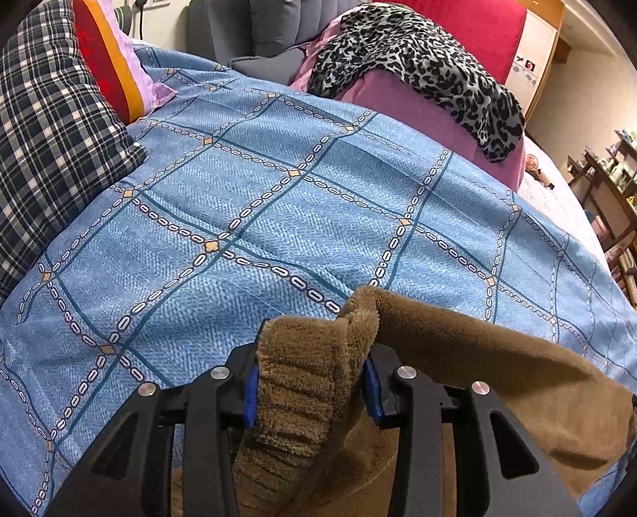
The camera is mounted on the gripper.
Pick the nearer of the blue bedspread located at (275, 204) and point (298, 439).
point (298, 439)

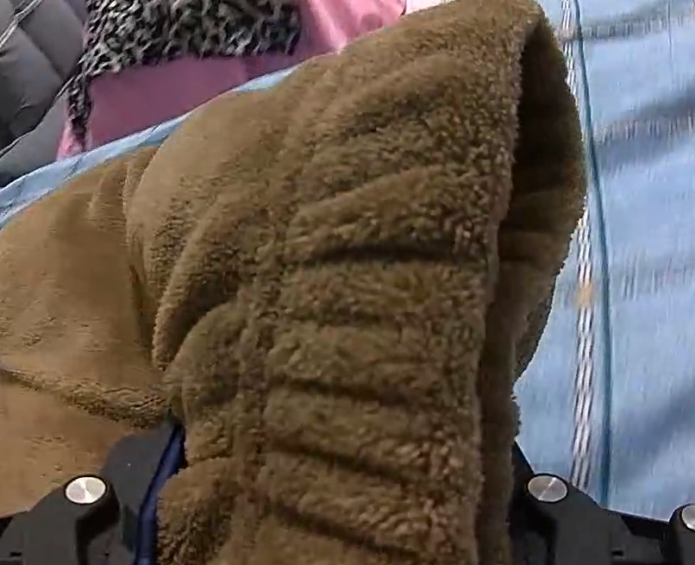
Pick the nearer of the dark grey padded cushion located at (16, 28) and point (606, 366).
point (606, 366)

